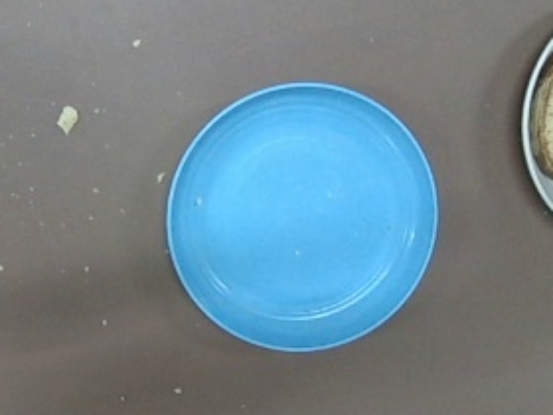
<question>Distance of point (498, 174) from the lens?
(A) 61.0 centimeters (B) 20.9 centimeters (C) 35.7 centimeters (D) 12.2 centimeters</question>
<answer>(A)</answer>
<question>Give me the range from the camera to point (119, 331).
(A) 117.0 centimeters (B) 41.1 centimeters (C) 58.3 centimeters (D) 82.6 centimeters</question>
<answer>(C)</answer>
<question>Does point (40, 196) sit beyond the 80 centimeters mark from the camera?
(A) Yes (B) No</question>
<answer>(B)</answer>
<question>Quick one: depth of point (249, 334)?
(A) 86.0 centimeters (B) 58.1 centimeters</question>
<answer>(B)</answer>
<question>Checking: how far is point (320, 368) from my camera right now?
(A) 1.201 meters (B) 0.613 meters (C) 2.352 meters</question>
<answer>(B)</answer>
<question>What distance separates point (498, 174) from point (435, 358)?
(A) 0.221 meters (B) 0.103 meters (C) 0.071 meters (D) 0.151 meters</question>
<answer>(D)</answer>
